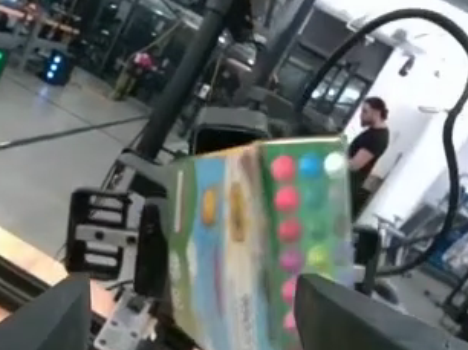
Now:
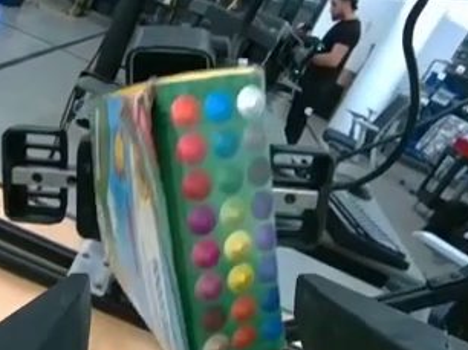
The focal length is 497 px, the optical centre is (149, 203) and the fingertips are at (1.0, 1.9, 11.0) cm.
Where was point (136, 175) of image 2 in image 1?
[231, 221]
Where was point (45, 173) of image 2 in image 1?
[107, 232]
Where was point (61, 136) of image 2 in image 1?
[124, 200]
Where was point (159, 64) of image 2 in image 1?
[222, 140]
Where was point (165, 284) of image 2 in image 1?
[257, 317]
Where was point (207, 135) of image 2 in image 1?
[300, 189]
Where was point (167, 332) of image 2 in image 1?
out of view
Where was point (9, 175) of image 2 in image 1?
[74, 231]
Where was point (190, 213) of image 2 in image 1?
[283, 253]
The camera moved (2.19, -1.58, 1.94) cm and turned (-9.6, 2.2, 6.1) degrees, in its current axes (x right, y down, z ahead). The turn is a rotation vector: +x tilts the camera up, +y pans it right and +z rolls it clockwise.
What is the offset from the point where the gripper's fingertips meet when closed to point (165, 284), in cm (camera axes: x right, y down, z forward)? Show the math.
In image 1: (257, 317)
Lens distortion: small
Corrected for the turn = (257, 317) rotated by (9.6, -2.2, -6.1) degrees = (242, 221)
Disparity in x = 242 - 165 = 77 px
Pixels from centre = 242 - 149 = 93 px
Depth = (focal length · move right - pixels from centre · move ahead) / disparity = (497 · 2.19 - 93 · 1.94) / 77 = (1088.43 - 180.42) / 77 = 908.01 / 77 = 11.8 cm
Right of the camera = (x - centre x) · depth / focal length = (165 - 149) · 11.8 / 497 = 0.4 cm
Down from the camera = (y - centre y) · depth / focal length = (284 - 203) · 11.8 / 497 = 1.9 cm
From the fingertips = (right, down, depth) - fingertips = (0.4, 1.9, 11.8) - (1.0, 1.9, 11.0) = (-0.6, 0.0, 0.8) cm
Between the fingers? maybe
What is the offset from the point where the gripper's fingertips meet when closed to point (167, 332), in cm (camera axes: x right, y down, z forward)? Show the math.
In image 1: out of view, so can't triangulate
Depth ≈ 11.8 cm
Right of the camera = (x - centre x) · depth / focal length = (167 - 149) · 11.8 / 497 = 0.4 cm
Down from the camera = (y - centre y) · depth / focal length = (332 - 203) · 11.8 / 497 = 3.1 cm
From the fingertips = (right, down, depth) - fingertips = (0.4, 3.1, 11.8) - (1.0, 1.9, 11.0) = (-0.6, 1.2, 0.8) cm
Between the fingers? maybe
